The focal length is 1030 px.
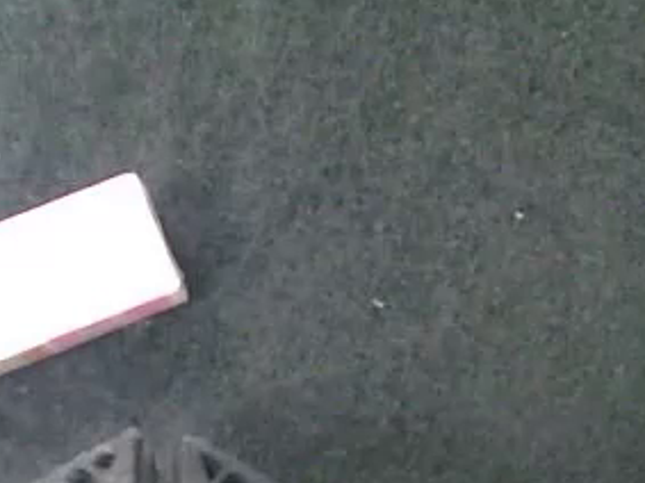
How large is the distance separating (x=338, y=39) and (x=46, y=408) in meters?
0.078

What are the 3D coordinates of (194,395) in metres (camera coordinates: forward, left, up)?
(0.168, 0.021, -0.025)

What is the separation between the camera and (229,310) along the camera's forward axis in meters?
0.170

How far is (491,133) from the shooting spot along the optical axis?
17.6cm

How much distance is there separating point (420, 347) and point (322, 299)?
0.018 meters

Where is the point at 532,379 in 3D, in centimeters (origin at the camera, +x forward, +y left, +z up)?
(17.1, -3.4, -2.2)

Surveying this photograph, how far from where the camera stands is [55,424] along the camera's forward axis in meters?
0.166

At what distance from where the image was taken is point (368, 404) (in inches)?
6.66

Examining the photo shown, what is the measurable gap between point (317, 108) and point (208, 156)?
0.020 meters

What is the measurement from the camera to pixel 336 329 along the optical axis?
171 millimetres

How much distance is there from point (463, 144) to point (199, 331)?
53 millimetres

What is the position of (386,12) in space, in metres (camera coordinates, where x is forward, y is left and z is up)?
(0.178, -0.010, 0.038)

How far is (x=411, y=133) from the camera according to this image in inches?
6.90

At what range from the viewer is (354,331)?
6.72 inches

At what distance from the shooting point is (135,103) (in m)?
0.174

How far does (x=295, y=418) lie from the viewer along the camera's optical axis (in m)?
0.168

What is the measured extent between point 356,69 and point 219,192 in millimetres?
31
